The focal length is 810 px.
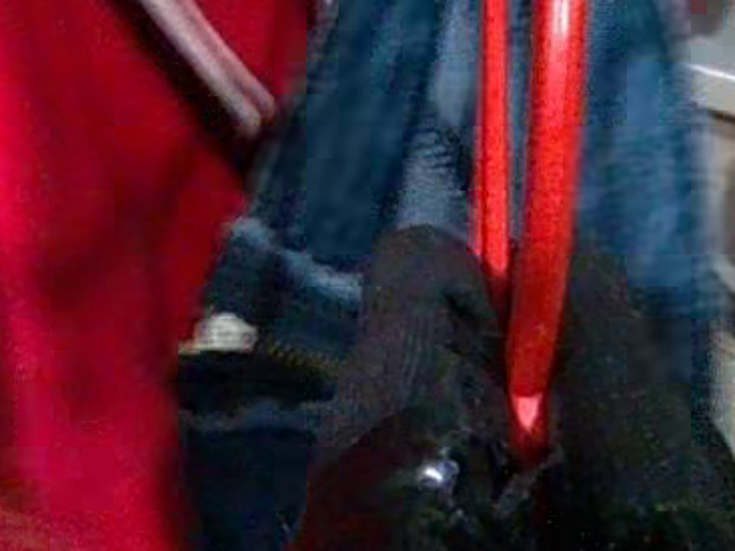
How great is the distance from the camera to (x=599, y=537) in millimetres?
59

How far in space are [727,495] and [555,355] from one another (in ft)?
0.057

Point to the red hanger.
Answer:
[525, 123]

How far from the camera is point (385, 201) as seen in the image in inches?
6.73

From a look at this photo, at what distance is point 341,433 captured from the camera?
65 millimetres

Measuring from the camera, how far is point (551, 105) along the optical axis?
6.1cm

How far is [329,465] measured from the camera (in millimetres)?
64

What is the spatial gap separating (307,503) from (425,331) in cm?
1.6

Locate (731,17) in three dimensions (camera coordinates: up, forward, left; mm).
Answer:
(344, 1022, -486)

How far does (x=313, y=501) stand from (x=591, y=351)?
0.026 m

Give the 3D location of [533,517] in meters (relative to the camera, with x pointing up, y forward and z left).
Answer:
(-0.019, 0.064, -0.013)

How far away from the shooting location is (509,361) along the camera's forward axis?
7.0cm

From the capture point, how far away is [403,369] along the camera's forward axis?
0.065m

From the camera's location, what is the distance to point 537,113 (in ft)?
0.204
